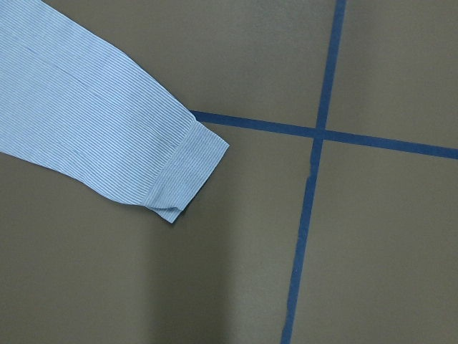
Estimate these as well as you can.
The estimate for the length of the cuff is 10 centimetres.
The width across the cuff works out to 4 centimetres.
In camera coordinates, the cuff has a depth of 35 centimetres.
